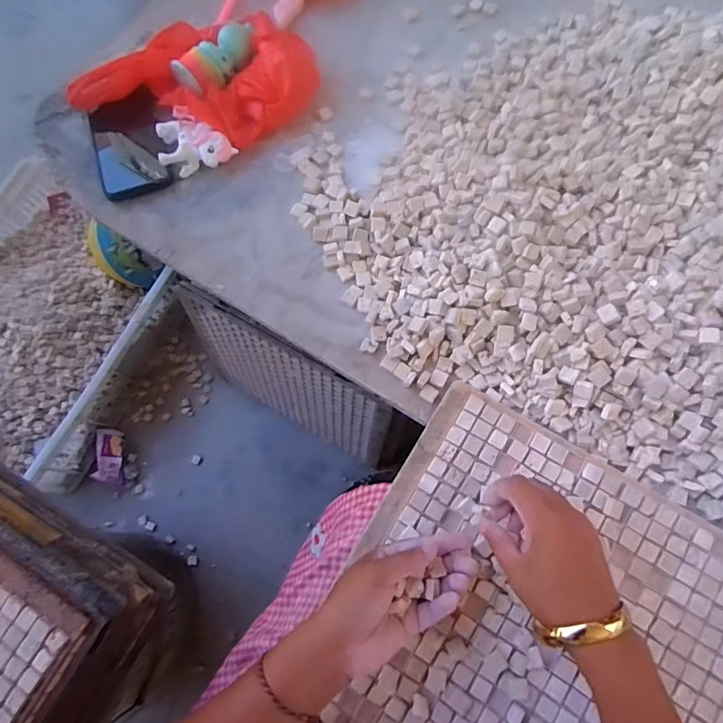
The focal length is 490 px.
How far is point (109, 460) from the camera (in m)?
0.94
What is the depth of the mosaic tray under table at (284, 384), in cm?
83.5
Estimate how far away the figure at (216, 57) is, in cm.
59.3
